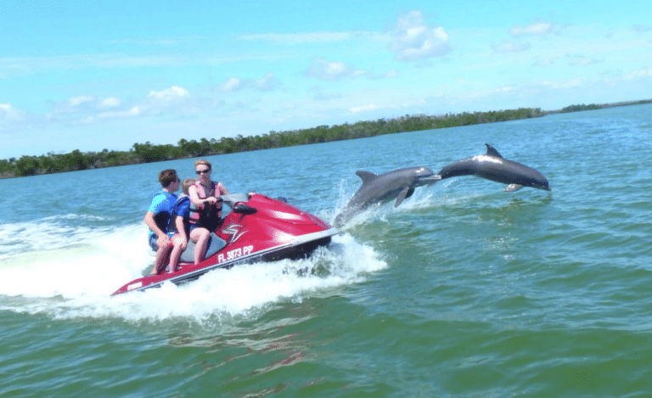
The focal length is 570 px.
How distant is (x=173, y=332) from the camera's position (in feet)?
22.0

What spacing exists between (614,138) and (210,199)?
24.0 metres

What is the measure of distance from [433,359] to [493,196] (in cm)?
971

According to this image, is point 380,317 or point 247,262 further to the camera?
point 247,262

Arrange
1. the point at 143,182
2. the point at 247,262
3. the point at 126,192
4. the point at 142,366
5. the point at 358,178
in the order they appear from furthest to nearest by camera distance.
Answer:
the point at 143,182, the point at 126,192, the point at 358,178, the point at 247,262, the point at 142,366

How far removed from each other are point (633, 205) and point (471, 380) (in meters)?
7.57

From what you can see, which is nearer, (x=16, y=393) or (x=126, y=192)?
(x=16, y=393)

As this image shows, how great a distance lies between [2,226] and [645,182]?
19.6m

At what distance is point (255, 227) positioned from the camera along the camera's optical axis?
7852 millimetres

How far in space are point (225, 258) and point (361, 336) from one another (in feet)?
8.55

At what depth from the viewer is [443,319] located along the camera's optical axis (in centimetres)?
608

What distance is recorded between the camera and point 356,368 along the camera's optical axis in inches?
205

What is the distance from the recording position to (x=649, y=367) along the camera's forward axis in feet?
15.1

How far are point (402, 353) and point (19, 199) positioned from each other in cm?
3295

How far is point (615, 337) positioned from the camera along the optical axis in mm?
5148

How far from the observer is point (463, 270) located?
7930mm

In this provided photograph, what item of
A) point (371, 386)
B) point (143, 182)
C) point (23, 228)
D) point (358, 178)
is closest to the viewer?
point (371, 386)

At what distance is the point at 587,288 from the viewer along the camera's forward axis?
659cm

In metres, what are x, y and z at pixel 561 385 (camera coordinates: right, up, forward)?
(1.85, -1.46, 4.47)

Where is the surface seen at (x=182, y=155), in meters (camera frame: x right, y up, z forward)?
(-19.23, 5.82, 76.69)

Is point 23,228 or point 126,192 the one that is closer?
point 23,228

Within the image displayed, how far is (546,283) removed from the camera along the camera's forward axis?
695 centimetres

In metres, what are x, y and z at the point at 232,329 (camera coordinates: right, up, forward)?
(-1.08, -1.50, 6.55)
